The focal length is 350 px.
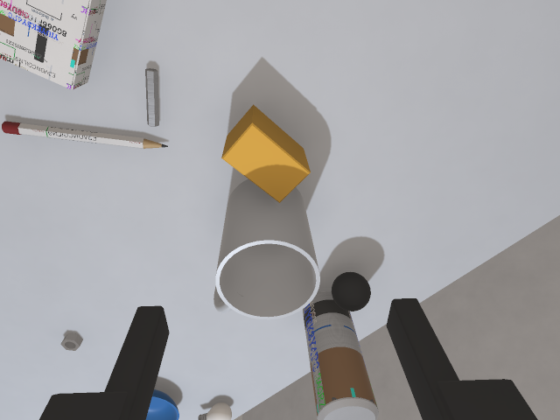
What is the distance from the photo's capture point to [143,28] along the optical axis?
264 mm

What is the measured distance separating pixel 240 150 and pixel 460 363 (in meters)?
0.61

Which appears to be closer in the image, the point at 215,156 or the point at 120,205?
the point at 215,156

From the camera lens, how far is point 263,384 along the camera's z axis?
0.49m

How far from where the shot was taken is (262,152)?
10.34 inches

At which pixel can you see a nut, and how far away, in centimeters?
(72, 341), 41.8 centimeters

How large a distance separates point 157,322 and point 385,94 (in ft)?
0.86

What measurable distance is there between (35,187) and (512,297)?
2.439 ft

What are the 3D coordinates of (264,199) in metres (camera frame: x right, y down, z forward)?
(-0.013, -0.008, 0.290)

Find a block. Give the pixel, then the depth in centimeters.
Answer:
(266,155), 26.4 centimeters

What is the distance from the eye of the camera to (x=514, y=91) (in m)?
0.30

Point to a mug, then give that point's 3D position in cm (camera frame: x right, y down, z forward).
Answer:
[265,267], at (-1.4, 5.3, 33.1)

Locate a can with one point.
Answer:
(337,363)

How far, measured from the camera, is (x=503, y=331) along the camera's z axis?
2.048 feet

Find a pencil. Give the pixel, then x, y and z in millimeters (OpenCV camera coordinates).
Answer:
(78, 136), at (-170, -62, 293)

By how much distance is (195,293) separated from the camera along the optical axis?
1.319 ft

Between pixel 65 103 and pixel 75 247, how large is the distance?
0.15 meters

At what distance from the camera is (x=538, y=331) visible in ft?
1.92

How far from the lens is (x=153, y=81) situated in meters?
0.28

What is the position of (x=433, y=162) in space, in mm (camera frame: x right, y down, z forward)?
(142, -44, 333)

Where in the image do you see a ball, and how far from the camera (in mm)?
(351, 291), 363 mm
